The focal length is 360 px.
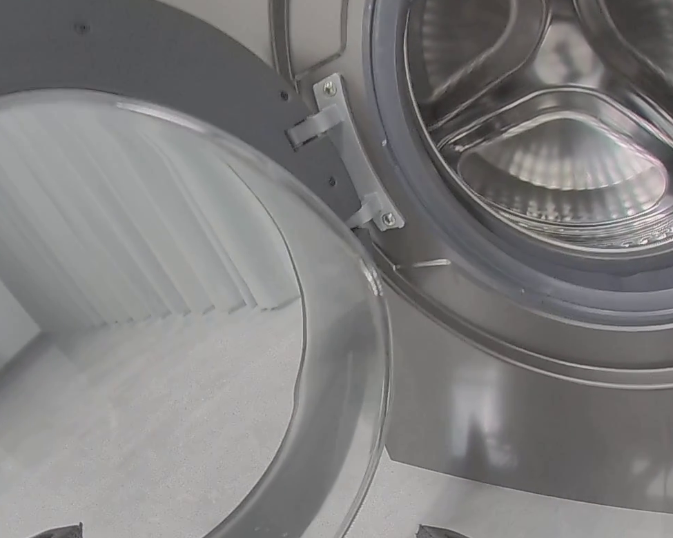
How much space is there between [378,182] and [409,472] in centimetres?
46.2

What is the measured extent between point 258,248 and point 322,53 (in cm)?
89.2

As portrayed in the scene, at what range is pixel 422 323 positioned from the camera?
0.348m

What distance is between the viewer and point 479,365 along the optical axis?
0.341 metres

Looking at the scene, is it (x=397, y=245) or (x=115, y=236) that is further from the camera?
(x=115, y=236)

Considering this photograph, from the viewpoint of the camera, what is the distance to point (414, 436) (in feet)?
1.492

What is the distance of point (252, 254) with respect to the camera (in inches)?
43.67

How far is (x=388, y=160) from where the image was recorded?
0.279 m

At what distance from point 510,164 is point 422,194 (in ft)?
0.962

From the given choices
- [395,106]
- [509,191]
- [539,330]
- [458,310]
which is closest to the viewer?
[395,106]

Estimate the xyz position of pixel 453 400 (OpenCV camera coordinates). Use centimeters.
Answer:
(13.5, 13.8, 38.4)

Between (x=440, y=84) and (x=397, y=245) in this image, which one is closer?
(x=397, y=245)

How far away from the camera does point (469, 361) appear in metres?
0.345

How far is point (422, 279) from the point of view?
333mm

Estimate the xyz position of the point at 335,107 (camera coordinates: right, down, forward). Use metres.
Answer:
(0.003, -0.122, 0.272)

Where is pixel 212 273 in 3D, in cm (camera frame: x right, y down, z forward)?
(-43.3, 0.7, 123.0)

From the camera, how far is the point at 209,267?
1.220 metres

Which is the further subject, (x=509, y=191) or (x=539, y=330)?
(x=509, y=191)

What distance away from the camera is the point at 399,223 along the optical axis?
30.3cm

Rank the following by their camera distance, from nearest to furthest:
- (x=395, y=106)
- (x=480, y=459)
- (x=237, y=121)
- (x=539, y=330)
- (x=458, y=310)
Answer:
1. (x=237, y=121)
2. (x=395, y=106)
3. (x=539, y=330)
4. (x=458, y=310)
5. (x=480, y=459)

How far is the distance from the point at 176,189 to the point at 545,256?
41.16 inches

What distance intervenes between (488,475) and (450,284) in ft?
0.959

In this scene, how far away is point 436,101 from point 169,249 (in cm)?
107.1
